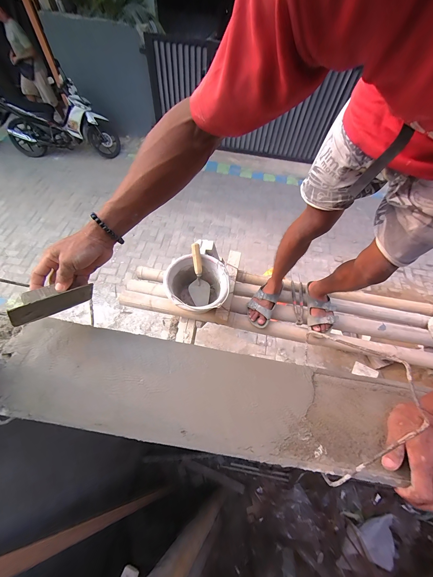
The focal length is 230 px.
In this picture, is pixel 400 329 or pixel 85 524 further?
pixel 400 329

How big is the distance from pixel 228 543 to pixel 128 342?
1.695 metres

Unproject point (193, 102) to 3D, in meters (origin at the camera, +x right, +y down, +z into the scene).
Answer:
(-0.030, -0.244, 0.302)

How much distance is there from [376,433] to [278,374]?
16.9cm

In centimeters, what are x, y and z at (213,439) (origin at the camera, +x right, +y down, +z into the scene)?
(-0.4, 22.1, 33.6)

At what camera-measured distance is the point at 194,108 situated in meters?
0.303

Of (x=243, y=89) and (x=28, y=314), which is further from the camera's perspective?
(x=28, y=314)

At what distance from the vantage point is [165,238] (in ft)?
9.269

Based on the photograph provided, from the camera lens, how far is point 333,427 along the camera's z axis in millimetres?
362

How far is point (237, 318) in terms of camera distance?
974 mm

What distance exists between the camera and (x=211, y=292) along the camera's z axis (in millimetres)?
1006

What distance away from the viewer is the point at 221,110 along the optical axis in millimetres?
278

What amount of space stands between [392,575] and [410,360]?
4.662 feet

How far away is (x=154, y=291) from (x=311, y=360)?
1.917 m

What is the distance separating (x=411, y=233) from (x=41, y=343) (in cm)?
75.1

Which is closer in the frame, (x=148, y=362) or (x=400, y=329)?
(x=148, y=362)

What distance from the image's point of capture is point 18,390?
1.148 ft

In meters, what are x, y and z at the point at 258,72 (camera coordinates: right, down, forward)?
(0.042, -0.215, 0.228)

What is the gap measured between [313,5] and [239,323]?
0.884 metres

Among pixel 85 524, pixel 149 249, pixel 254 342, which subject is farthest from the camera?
pixel 149 249

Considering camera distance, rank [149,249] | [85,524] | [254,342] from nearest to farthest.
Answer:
[85,524] < [254,342] < [149,249]

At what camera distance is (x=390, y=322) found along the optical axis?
0.972m

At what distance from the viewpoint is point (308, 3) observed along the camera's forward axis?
167mm
